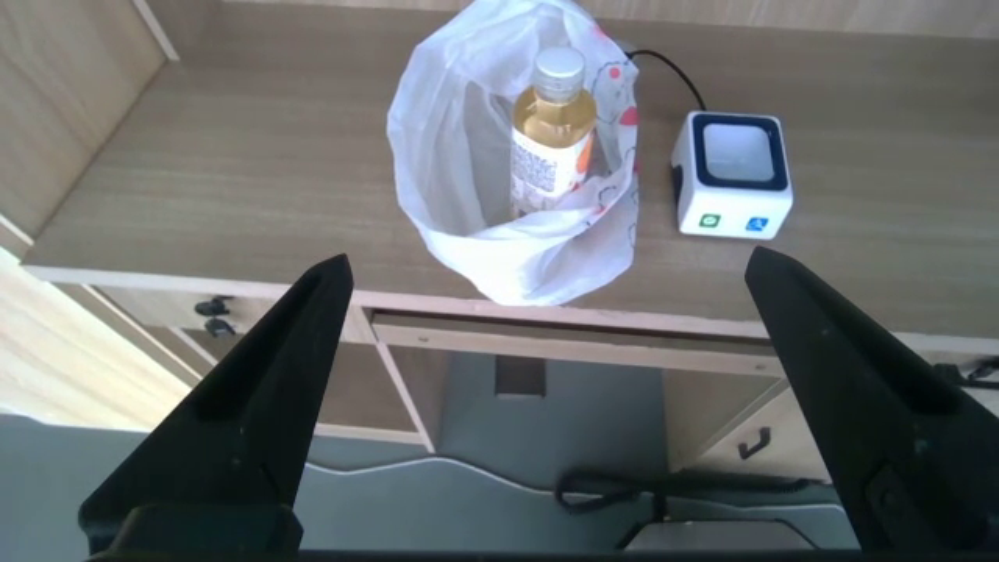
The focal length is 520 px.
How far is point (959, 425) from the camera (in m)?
0.076
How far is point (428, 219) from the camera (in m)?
0.458
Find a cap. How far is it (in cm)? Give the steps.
Location: (559, 63)
Edges: (558, 47), (558, 100)
Span in pixels = 100 - 47 = 53 px
Actual span ~ 3.9 cm
Depth = focal length * actual span / span in pixels = 520 * 3.9 / 53 = 38.3 cm
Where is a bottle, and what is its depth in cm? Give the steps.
Location: (556, 106)
Edges: (514, 130), (592, 136)
Span in pixels = sqrt((592 - 514)**2 + (136 - 130)**2) = 78 px
Actual span ~ 6.2 cm
Depth = focal length * actual span / span in pixels = 520 * 6.2 / 78 = 41.3 cm
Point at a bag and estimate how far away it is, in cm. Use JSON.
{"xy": [539, 258], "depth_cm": 43.1}
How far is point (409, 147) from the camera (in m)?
0.505
